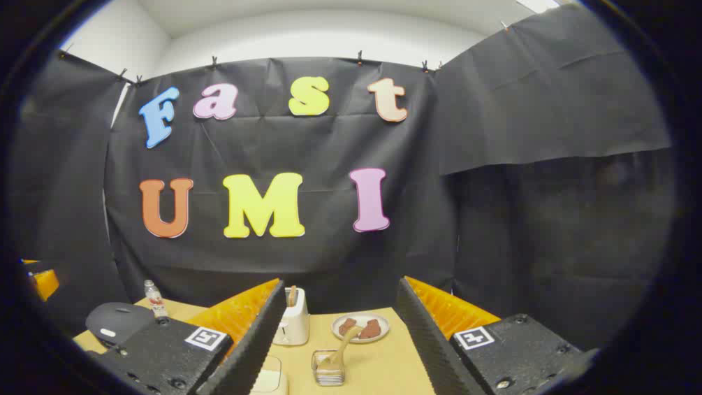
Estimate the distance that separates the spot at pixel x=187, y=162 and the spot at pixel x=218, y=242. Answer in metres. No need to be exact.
Approximately 0.46 metres

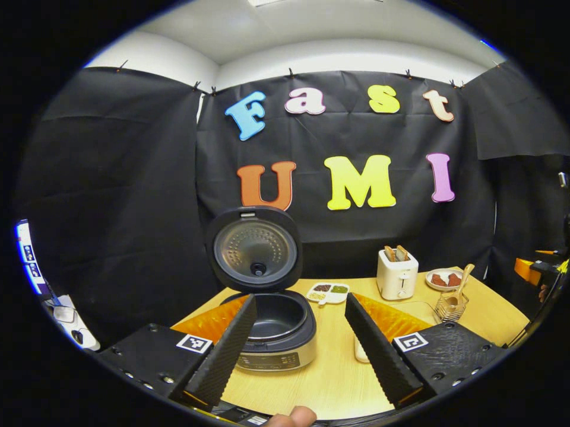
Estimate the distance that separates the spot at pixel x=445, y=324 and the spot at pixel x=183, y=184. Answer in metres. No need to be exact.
Approximately 1.08 metres

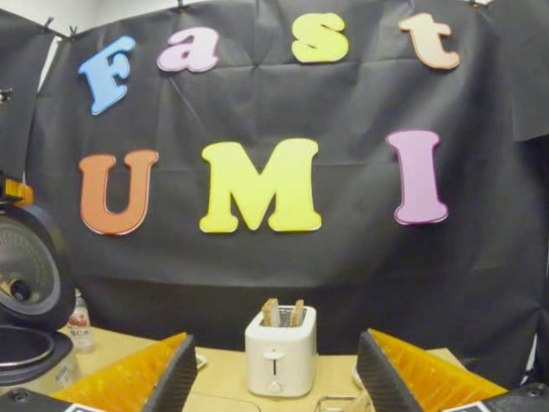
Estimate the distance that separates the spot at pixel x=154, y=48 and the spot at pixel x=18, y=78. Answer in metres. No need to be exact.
Approximately 0.66 metres

